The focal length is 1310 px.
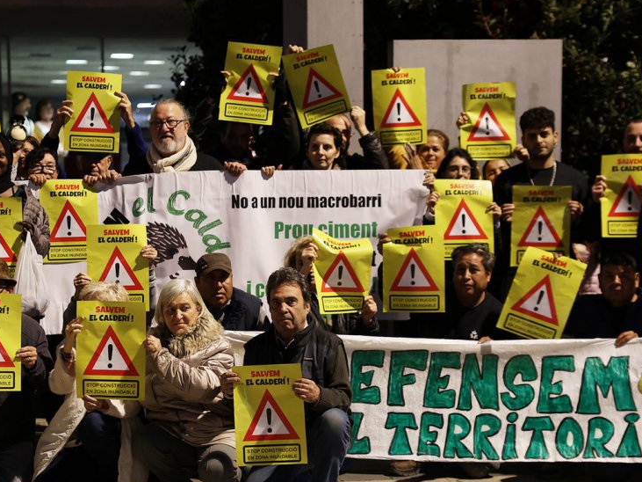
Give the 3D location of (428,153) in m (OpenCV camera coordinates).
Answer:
(0.77, -0.63, 9.45)

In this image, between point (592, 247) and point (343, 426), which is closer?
point (343, 426)

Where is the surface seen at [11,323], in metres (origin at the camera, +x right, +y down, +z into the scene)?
(-1.71, 0.45, 7.12)

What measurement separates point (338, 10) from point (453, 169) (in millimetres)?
2073

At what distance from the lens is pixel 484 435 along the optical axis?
7.89m

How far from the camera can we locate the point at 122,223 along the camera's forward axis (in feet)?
27.6

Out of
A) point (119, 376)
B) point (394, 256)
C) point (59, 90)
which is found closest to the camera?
point (119, 376)

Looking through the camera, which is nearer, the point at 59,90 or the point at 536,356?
the point at 536,356

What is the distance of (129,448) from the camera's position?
23.5 feet

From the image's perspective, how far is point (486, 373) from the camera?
26.0 feet

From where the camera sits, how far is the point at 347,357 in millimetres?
7851

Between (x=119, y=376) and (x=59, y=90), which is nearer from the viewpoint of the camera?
(x=119, y=376)

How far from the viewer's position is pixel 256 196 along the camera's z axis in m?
8.65

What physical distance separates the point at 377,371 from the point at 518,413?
2.89 ft

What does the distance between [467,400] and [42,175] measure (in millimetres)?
3043

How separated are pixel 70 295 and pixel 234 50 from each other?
197cm

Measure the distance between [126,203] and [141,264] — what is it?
87 cm

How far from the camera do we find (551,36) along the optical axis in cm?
1123

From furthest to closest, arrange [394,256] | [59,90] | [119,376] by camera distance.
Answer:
[59,90], [394,256], [119,376]

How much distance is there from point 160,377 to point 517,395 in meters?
2.25

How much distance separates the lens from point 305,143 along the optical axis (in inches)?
359

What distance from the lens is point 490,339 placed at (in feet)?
26.2

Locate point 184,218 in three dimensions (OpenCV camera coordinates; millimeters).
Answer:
(-900, -148, 8607)
